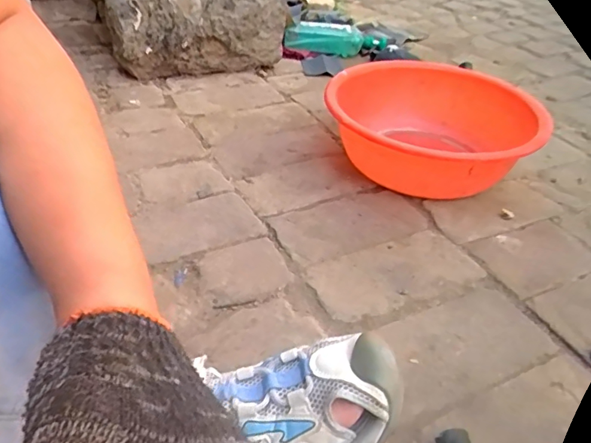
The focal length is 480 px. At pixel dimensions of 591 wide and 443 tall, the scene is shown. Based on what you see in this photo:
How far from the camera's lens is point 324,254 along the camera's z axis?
65.3 centimetres

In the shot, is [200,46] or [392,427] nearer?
[392,427]

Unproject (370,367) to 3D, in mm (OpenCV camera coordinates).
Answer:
(52, 101, 331)

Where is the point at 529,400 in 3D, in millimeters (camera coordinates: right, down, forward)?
(244, 187, 499)

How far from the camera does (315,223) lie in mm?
714

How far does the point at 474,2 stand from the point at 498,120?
3.746 ft

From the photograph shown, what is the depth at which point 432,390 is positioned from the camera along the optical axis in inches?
19.94

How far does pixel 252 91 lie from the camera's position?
1128 millimetres

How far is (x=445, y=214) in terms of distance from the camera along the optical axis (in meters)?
0.748

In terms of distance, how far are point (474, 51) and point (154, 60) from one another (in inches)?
34.81

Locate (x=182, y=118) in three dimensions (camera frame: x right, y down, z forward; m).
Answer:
(-0.231, -0.211, 0.979)

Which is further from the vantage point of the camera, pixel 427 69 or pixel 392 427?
pixel 427 69

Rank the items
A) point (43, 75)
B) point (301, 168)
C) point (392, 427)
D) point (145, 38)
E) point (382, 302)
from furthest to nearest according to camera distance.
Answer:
point (145, 38) → point (301, 168) → point (382, 302) → point (392, 427) → point (43, 75)

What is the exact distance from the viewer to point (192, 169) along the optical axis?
2.709 ft

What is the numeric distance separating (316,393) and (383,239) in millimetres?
386

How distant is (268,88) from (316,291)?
0.684 metres

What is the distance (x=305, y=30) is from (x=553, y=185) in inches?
34.18

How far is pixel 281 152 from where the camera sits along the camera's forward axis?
2.932 feet

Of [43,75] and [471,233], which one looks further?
[471,233]

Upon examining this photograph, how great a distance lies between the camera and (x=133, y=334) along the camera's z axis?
182 millimetres

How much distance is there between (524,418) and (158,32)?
98.9cm

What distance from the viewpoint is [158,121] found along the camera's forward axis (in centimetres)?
98.8

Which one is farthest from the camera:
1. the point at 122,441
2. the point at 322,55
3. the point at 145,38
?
the point at 322,55
